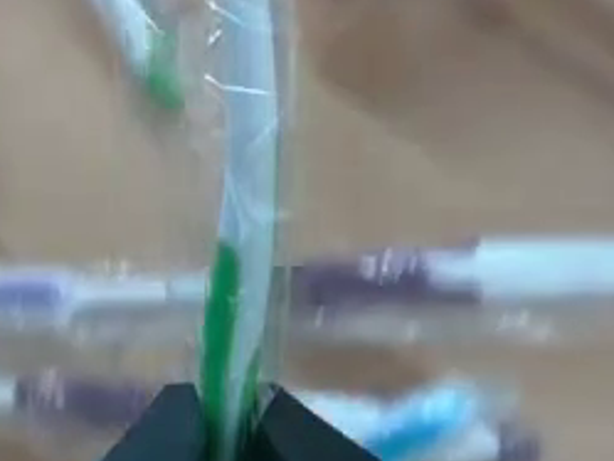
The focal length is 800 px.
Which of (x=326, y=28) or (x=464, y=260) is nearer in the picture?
(x=464, y=260)

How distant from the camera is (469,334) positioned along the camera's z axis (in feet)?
0.638

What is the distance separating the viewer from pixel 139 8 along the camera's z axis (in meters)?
0.217

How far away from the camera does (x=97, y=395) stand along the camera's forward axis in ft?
0.594

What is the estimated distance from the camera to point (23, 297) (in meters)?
0.187

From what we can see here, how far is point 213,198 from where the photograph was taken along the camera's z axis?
20.3cm

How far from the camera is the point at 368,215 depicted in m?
0.202

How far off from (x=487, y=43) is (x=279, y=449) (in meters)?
0.155

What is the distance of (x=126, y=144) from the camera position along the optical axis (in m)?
0.207

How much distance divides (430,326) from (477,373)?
0.049ft

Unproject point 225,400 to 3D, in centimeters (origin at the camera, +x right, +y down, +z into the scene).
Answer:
(-1.1, 2.2, 10.1)

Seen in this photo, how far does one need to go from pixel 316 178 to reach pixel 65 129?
68 millimetres

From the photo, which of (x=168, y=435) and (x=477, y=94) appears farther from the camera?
(x=477, y=94)

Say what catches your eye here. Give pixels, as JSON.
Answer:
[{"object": "green wrapped toothbrush", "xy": [230, 274]}]

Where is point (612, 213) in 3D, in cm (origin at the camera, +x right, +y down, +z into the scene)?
(7.0, -0.3, 20.3)

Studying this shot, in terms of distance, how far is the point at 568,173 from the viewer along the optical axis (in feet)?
0.674

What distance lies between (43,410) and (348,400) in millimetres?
72
